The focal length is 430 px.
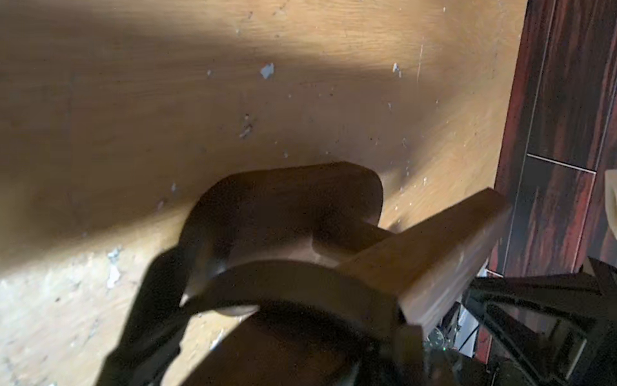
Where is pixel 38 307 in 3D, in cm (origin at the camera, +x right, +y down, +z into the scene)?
(-7.0, 2.7, 13.8)

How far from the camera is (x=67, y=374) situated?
152mm

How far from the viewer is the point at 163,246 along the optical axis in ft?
0.543

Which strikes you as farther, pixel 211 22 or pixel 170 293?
pixel 170 293

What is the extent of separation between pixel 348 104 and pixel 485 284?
0.451 feet

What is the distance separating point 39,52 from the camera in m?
0.116

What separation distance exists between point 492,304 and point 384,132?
0.405 feet

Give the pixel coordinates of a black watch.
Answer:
[298,291]

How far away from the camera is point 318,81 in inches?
8.19

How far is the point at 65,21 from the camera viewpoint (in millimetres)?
117

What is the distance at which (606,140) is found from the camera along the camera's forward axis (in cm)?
59.1

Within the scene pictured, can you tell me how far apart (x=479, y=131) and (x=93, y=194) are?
46.4cm

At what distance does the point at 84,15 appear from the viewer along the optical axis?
0.120 m

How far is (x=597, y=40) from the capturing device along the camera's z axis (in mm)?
557

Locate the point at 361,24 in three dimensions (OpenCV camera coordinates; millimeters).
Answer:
(29, -85, 225)

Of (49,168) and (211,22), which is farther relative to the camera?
(211,22)

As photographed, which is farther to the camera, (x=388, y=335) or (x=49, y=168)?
(x=49, y=168)

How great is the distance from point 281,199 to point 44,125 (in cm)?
9.1
